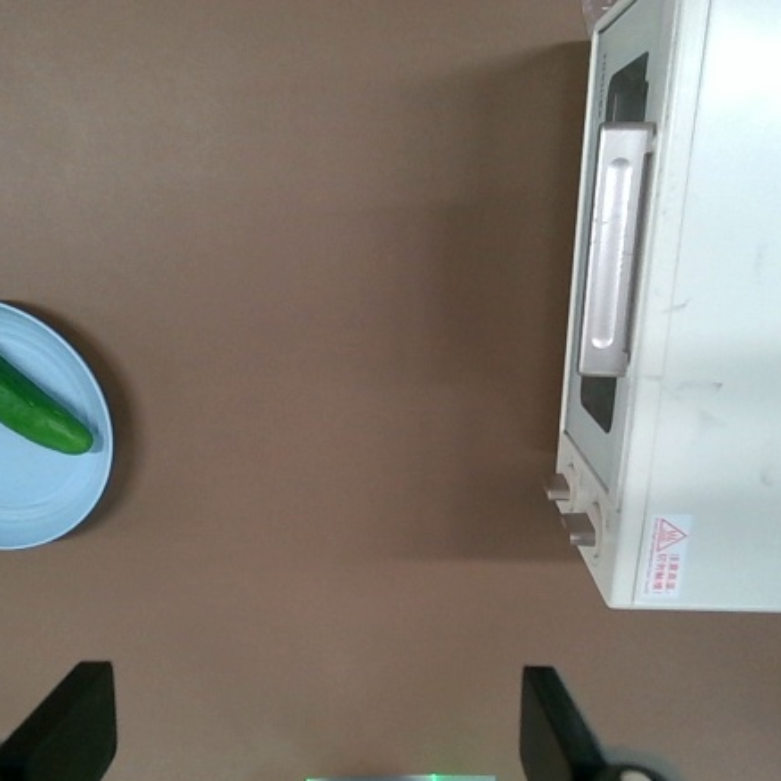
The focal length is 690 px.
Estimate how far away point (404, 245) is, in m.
0.554
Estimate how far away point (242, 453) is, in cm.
61.2
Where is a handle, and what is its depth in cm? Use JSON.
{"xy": [626, 142], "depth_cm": 35.2}
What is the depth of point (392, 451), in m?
0.608
